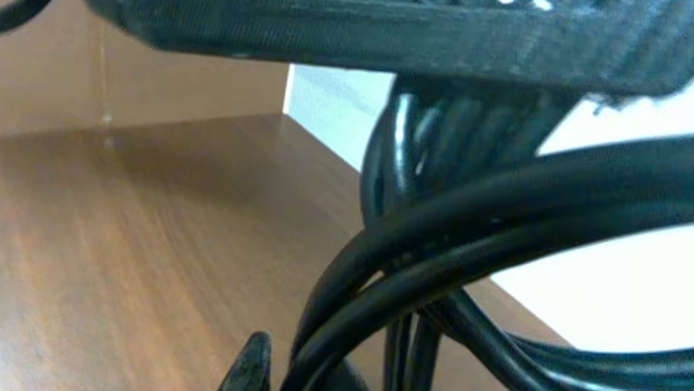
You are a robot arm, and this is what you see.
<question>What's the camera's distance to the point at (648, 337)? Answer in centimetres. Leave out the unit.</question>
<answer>58.2</answer>
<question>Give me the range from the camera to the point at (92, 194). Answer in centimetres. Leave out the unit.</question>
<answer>71.1</answer>
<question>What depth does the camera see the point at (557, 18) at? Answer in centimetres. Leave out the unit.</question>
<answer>6.4</answer>
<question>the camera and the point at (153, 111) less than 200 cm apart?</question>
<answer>yes</answer>
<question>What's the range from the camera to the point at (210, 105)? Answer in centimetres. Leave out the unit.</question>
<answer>102.1</answer>
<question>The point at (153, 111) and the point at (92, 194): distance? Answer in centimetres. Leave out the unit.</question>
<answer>29.2</answer>
